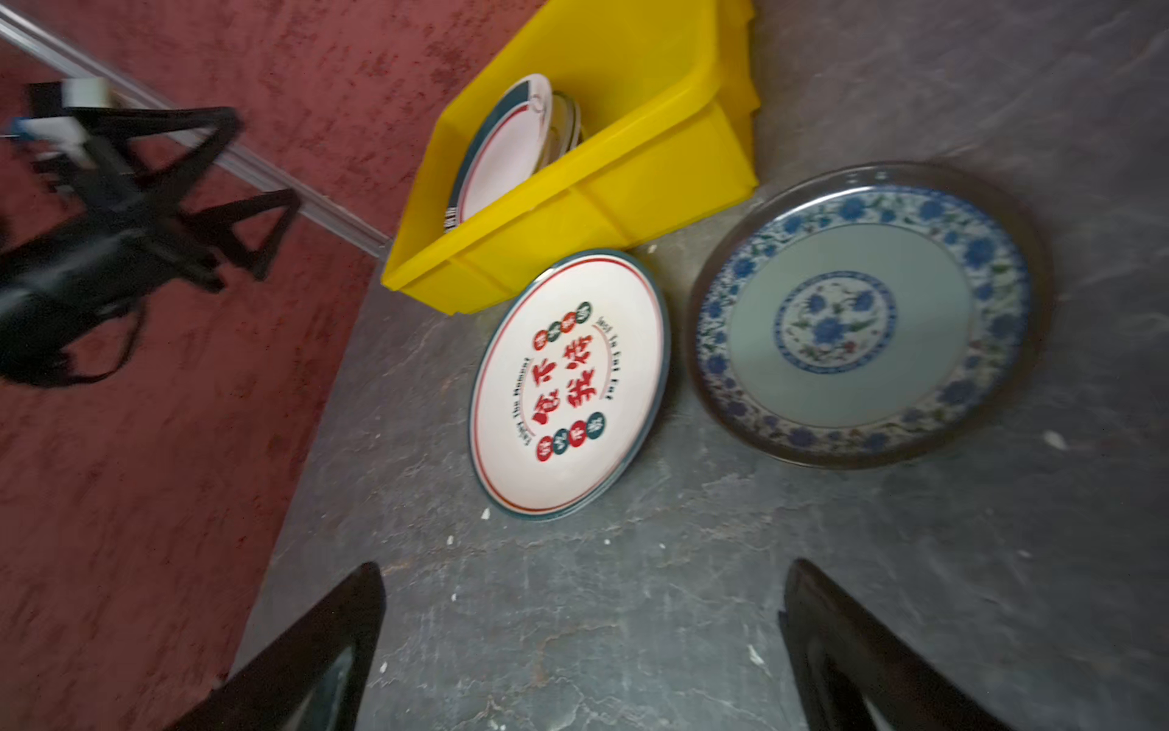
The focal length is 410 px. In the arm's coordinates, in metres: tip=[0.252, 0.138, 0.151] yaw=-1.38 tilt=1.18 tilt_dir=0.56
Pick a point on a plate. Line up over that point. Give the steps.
Plate: pixel (570, 382)
Spot straight below the gripper: (780, 612)
Offset right in the picture ≈ -0.117 m
Offset up in the picture ≈ 0.149 m
Picture right, in the arm's axes = (cos(yaw), sin(yaw)) = (cos(-1.38), sin(-1.38)) = (0.190, -0.982)
Picture up, in the arm's axes = (-sin(yaw), cos(yaw)) = (0.982, 0.190)
Move = offset right * picture right + offset up * picture up = -0.117 * (0.190, -0.982) + 0.149 * (0.982, 0.190) = (0.124, 0.143) m
Goal = tip + move = (0.252, 0.138) + (0.124, 0.143) = (0.376, 0.281) m
Distance to move = sqrt(0.124^2 + 0.143^2) = 0.189 m
Lined up already (within 0.02 m)? 0.189 >= 0.02, so no
